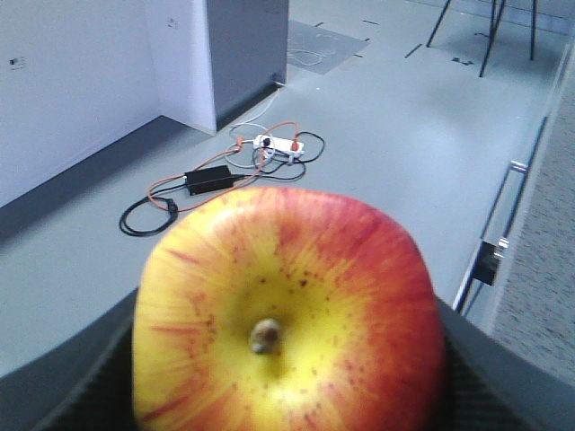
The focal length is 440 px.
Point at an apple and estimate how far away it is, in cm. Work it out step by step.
Location: (288, 316)
Edge pixels: (136, 309), (437, 309)
Apparent size = 437 − 136 = 301 px
Actual size ≈ 6.0 cm
Distance = focal length × actual size ÷ apparent size = 440 × 6.0 ÷ 301 = 8.8 cm
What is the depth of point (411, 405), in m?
0.081
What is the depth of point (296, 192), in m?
0.100
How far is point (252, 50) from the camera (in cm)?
207.6
